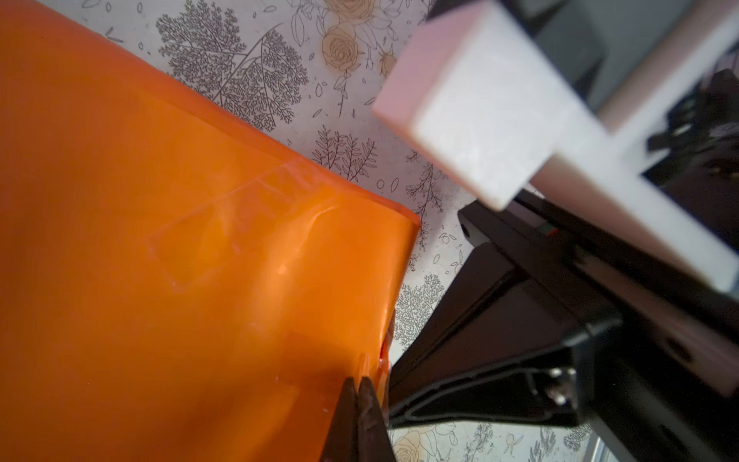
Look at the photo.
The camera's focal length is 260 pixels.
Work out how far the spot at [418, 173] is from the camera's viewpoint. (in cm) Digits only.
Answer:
19
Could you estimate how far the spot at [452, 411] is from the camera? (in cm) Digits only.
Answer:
11
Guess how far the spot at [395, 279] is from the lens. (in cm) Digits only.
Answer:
10
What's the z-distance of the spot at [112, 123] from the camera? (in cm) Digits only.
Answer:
7
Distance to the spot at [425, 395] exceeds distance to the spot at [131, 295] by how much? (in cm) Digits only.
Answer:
3
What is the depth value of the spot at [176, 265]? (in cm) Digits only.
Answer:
7
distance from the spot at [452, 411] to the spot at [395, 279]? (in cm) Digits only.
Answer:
6
